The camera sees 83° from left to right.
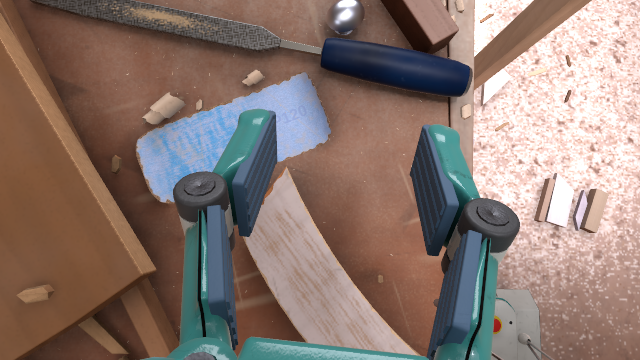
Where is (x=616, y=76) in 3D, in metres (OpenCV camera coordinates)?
(1.061, -0.370, 1.293)

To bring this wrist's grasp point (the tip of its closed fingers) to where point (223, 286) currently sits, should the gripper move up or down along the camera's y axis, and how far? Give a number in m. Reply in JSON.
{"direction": "down", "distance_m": 0.030}

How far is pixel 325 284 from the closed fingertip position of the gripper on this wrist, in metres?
0.131

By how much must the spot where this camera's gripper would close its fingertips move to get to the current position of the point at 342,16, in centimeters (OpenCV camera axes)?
(0.8, -11.9, 14.3)

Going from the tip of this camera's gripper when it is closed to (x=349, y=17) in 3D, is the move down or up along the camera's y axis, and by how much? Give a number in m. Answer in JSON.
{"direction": "up", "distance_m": 0.119}

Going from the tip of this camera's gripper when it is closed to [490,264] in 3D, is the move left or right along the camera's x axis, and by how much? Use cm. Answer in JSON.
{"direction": "right", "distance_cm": 3.5}

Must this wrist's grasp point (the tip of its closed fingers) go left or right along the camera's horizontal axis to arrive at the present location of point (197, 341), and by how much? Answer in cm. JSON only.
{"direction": "left", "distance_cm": 3.3}

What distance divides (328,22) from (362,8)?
0.029m

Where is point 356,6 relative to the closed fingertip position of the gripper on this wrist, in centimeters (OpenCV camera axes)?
(1.9, -12.8, 14.5)

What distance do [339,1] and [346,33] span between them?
0.026 meters

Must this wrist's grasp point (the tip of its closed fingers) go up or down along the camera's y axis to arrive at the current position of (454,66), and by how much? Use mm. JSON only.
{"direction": "up", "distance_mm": 80}

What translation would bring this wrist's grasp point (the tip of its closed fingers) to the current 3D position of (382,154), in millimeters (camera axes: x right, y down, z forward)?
(41, -14, 156)

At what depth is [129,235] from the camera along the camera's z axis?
0.240 metres

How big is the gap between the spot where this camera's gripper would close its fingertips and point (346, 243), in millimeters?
156

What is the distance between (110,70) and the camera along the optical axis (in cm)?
28.6

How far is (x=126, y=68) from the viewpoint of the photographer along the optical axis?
28.7 cm

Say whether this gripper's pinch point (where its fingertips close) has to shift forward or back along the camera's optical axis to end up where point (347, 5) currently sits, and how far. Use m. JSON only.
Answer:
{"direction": "forward", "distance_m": 0.144}

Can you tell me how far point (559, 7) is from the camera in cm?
70.4

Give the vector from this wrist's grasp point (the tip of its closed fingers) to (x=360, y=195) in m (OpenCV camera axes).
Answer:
(0.023, 0.019, 0.150)

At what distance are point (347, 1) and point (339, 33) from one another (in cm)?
2.6
